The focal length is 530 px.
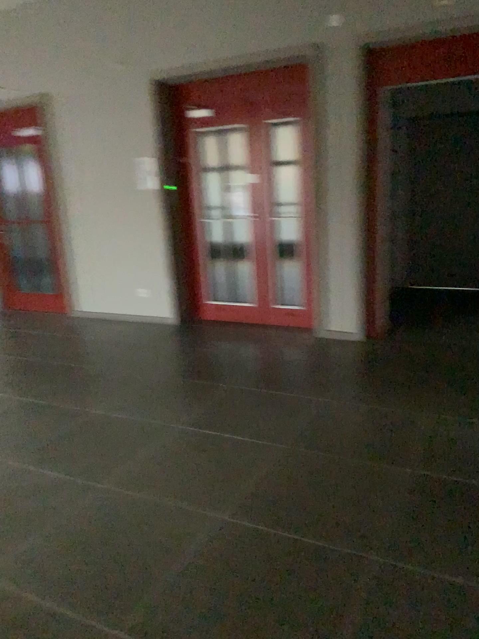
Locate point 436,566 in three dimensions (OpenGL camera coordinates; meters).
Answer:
(0.73, -0.94, -1.96)

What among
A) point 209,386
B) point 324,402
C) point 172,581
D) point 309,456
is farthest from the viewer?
point 209,386

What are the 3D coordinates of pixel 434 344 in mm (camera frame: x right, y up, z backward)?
(1638, -268, -4441)

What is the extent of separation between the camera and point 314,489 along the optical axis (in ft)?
8.18

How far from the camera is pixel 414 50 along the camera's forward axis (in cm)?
412

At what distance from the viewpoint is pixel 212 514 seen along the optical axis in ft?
7.73

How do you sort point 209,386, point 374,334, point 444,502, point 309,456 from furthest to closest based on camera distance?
1. point 374,334
2. point 209,386
3. point 309,456
4. point 444,502

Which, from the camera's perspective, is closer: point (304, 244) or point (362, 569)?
point (362, 569)

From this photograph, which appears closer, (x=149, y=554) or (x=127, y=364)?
(x=149, y=554)

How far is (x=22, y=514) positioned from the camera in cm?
243

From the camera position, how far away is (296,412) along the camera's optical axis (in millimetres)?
3342

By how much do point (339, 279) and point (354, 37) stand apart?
6.36ft

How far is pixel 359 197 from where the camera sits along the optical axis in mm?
4504

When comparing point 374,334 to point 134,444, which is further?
point 374,334

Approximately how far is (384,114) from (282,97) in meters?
0.94

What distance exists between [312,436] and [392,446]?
0.44 m

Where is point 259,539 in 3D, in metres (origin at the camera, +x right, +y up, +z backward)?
(0.09, -0.93, -2.17)

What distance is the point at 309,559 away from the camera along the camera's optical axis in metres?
2.04

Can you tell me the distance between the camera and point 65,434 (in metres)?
3.20

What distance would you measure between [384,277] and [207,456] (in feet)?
8.87

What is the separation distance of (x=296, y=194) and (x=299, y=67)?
108 cm

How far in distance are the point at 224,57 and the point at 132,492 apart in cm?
383

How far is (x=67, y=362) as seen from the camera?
14.7 feet
